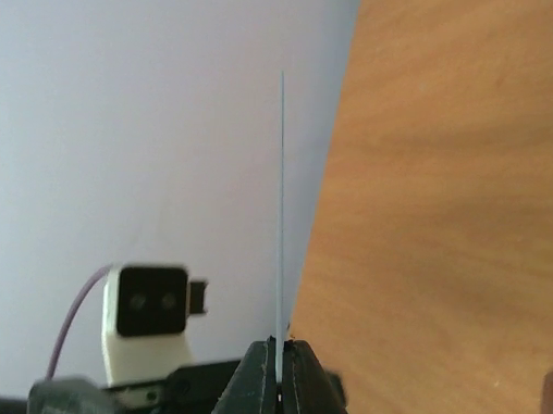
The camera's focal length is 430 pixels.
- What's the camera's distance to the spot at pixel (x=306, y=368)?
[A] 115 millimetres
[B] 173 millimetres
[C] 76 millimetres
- C
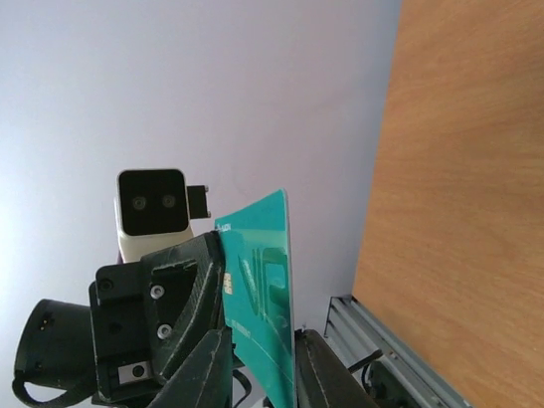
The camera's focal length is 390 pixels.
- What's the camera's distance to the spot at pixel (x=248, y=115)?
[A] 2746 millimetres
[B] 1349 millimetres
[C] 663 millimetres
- C
